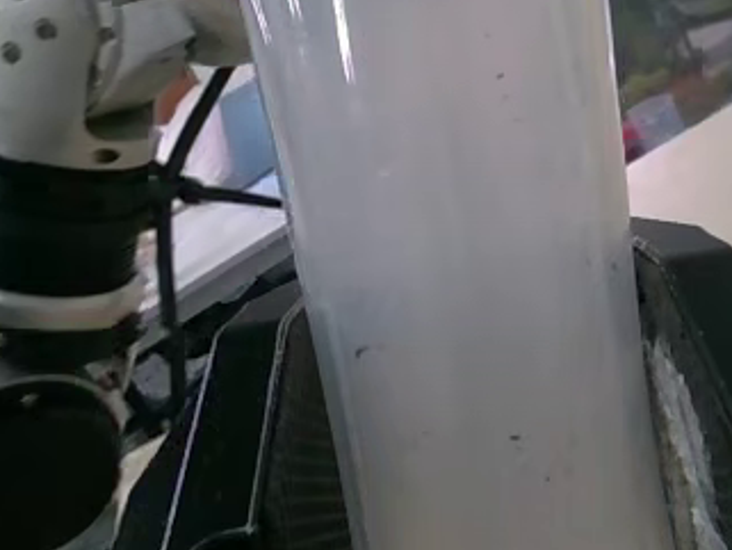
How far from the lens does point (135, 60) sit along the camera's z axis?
0.792 ft

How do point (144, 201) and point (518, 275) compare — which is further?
point (144, 201)

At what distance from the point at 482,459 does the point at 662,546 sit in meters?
0.02

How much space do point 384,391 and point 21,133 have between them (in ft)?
0.63

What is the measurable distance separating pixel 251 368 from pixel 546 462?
27 mm

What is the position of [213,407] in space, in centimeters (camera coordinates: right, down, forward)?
(-1.2, 1.1, 7.3)

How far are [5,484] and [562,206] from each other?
9.33 inches

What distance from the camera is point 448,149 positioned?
2.93 inches

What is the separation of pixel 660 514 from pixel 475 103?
0.04 meters

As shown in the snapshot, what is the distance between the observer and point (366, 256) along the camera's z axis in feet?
0.26

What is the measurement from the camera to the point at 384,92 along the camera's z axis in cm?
7.4

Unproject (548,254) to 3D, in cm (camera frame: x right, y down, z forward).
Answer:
(1.6, -0.2, 7.7)

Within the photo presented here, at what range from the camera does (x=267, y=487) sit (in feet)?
0.21

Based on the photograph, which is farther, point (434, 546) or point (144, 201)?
point (144, 201)

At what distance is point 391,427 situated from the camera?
0.264ft

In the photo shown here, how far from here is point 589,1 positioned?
0.08 m

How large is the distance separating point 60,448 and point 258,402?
0.721ft

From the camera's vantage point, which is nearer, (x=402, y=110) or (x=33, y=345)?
(x=402, y=110)

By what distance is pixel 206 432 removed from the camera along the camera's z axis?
0.07 meters

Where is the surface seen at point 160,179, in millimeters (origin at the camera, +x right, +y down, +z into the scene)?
(-62, -29, 273)

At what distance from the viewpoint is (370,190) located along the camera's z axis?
0.08m
